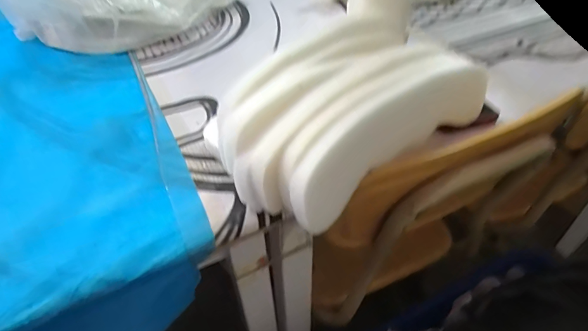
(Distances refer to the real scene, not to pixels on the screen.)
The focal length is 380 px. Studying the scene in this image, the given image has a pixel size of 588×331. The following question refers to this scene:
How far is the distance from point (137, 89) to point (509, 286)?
25.54 inches

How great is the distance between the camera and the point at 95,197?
38.8 centimetres

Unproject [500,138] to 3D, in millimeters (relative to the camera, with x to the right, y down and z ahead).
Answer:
(202, -26, 371)

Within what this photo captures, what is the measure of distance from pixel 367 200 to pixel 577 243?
1055 millimetres

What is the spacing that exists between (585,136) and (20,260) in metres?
0.697

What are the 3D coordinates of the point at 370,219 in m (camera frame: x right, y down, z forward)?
(0.080, 0.056, 0.399)

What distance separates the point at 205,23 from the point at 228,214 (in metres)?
0.435

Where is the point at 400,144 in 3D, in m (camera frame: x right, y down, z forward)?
(0.101, -0.019, 0.359)

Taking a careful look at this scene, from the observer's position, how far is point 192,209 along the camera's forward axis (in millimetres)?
366

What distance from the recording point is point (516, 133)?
376 millimetres

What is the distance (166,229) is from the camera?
34.6 centimetres

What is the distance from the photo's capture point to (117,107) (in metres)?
0.504

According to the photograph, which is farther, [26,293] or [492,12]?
[492,12]

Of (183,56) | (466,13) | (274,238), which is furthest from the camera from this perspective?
(466,13)

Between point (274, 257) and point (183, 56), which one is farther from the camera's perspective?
point (183, 56)

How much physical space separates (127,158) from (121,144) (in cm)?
3.1

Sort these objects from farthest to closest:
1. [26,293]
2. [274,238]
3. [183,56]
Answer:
[183,56] > [274,238] > [26,293]

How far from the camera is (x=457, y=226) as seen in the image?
0.720 metres

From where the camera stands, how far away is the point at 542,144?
392 mm

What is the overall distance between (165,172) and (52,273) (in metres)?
0.138

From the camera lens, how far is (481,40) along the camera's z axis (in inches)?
24.10

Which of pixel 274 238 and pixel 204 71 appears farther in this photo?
pixel 204 71

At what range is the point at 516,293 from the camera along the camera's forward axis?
597mm
